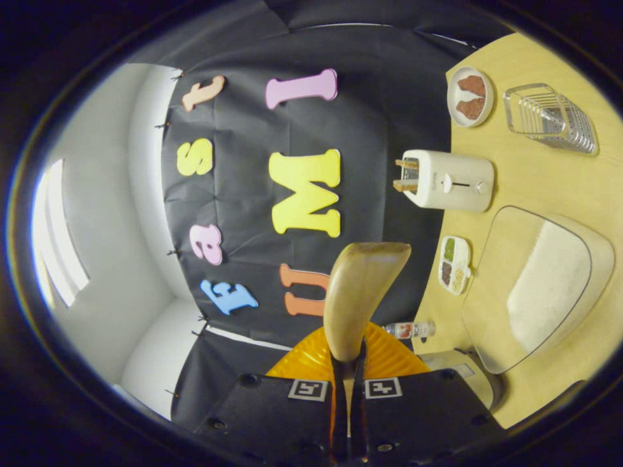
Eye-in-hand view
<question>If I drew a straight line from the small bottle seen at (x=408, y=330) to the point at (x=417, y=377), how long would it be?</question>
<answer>26.0 inches</answer>
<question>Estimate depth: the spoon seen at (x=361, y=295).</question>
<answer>3.3 inches</answer>
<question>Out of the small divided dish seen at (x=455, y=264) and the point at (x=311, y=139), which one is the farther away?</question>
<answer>the point at (x=311, y=139)</answer>
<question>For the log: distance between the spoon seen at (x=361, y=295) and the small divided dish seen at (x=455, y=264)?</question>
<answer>21.1 inches</answer>
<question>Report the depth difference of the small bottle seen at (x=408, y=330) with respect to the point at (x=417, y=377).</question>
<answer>20.4 inches</answer>
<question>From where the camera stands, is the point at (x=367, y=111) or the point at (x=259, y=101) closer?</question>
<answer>the point at (x=367, y=111)</answer>
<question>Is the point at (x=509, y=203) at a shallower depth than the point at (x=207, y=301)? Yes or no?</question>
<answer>yes</answer>
